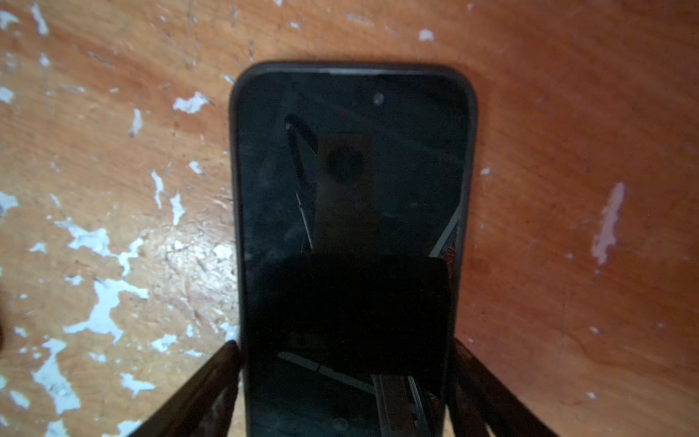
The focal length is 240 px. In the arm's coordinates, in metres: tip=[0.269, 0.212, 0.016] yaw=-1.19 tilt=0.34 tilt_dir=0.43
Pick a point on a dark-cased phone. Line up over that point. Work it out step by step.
Dark-cased phone: at (352, 170)
Going straight down, the gripper lands at: (343, 352)
Offset right in the image ≈ 0.002 m
Offset up in the image ≈ 0.065 m
Image right, in the arm's axes = (cos(yaw), sin(yaw)) = (cos(-1.19), sin(-1.19)) = (0.372, -0.928)
Image up, in the arm's axes = (-sin(yaw), cos(yaw)) = (0.928, 0.372)
Move = offset right × image right + offset up × image up = 0.002 × (0.372, -0.928) + 0.065 × (0.928, 0.372) = (0.061, 0.022) m
Goal = tip + move = (0.269, 0.212) + (0.061, 0.022) = (0.330, 0.234) m
Distance to move = √(0.061² + 0.022²) = 0.065 m
Lined up to begin with (within 0.02 m)? 0.065 ≥ 0.02, so no
